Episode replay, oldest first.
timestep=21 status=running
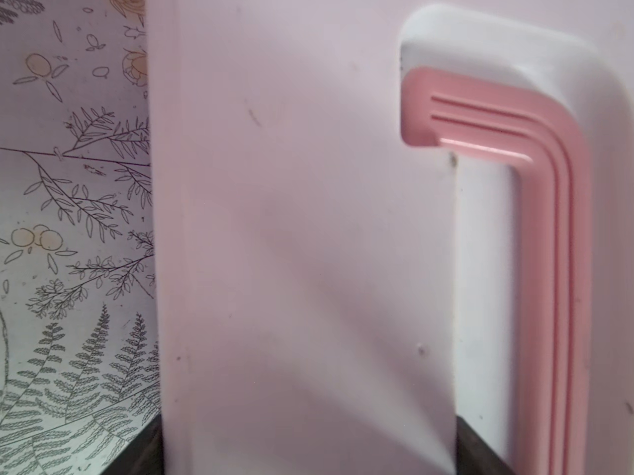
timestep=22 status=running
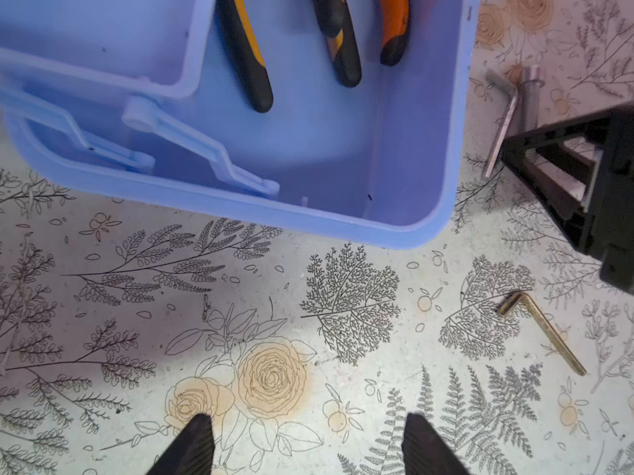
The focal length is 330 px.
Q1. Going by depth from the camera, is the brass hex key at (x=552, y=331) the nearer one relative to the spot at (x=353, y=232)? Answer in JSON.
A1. {"answer": false}

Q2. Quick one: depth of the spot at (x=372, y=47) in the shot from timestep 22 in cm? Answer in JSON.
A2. {"answer_cm": 20.4}

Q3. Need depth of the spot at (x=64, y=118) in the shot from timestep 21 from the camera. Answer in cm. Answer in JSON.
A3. {"answer_cm": 16.3}

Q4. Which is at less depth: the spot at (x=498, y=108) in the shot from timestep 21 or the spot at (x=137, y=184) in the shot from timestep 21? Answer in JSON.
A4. {"answer": "spot at (x=498, y=108) in the shot from timestep 21"}

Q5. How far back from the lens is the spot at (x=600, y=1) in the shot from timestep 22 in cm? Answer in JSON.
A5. {"answer_cm": 25.2}

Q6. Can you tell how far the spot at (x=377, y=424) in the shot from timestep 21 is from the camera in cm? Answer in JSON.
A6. {"answer_cm": 8.4}

